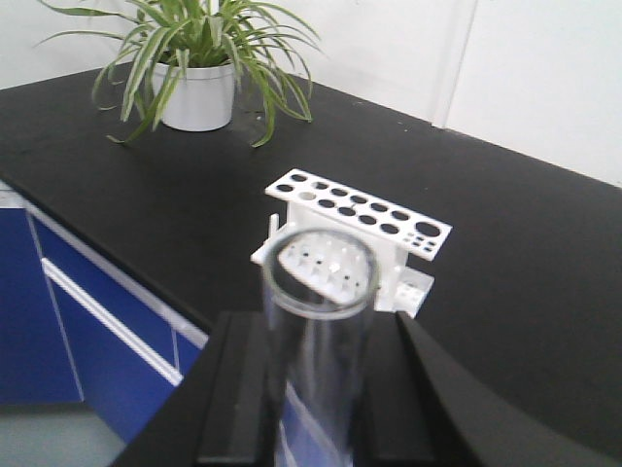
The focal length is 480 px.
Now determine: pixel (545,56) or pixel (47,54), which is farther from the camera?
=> Pixel (47,54)
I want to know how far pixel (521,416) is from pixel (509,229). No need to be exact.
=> About 738 millimeters
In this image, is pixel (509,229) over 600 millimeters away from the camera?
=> Yes
